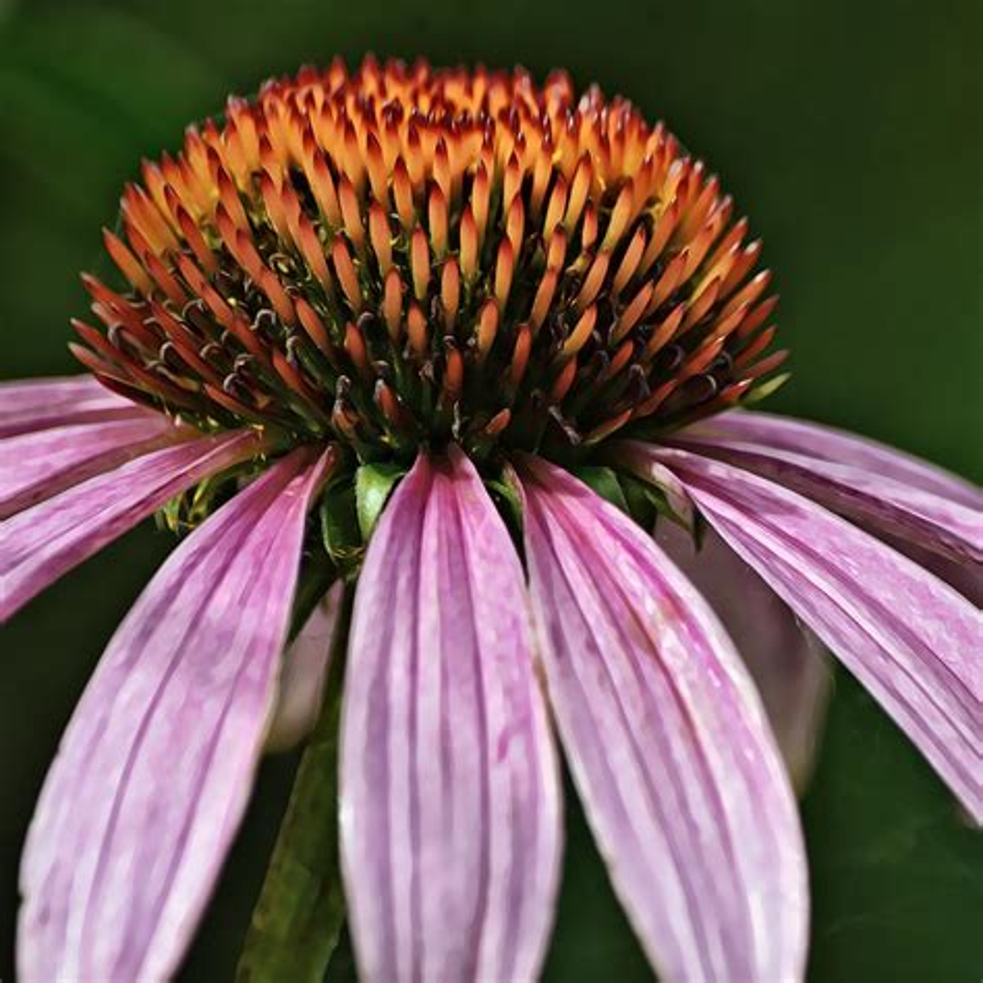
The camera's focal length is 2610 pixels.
**Question:** Between the green sepal seen at <343, 527> and the curved petal seen at <762, 641>, which is nearer the lens?
**Answer:** the green sepal

